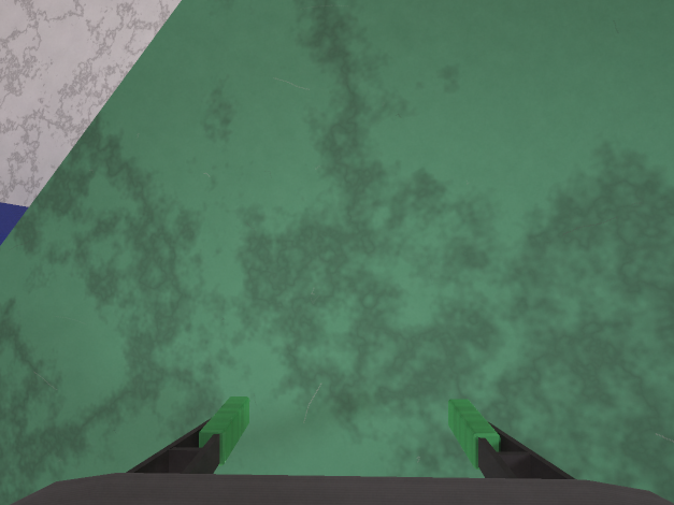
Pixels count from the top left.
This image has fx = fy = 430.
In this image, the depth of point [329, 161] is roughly 0.213 meters.
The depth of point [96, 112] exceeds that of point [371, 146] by 1.251 meters.
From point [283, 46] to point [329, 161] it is 0.069 meters.
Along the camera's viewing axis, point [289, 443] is 0.210 meters out.
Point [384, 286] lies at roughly 0.200 meters from the camera.
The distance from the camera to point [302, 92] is 0.221 meters.
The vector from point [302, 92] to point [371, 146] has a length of 0.048 meters.
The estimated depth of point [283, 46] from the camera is 0.227 meters.
